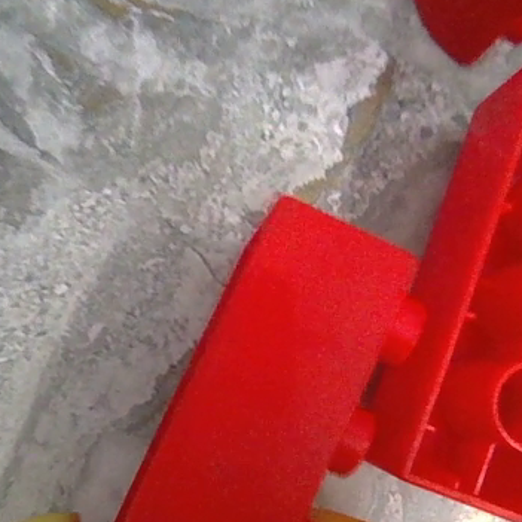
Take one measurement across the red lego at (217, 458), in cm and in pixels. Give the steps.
Actual span: about 2.0 cm
Endpoints: (159, 431), (311, 502)
Apparent span = sqrt((311 - 159)^2 + (502 - 431)^2) = 168 px
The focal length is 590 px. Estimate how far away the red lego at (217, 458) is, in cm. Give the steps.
Distance = focal length * actual span / apparent span = 590 * 2.0 / 168 = 7.0 cm
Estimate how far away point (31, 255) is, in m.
0.10
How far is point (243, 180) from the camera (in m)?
0.10
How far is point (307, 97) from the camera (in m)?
0.10
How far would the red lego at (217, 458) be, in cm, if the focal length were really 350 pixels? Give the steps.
Distance = focal length * actual span / apparent span = 350 * 2.0 / 168 = 4.2 cm
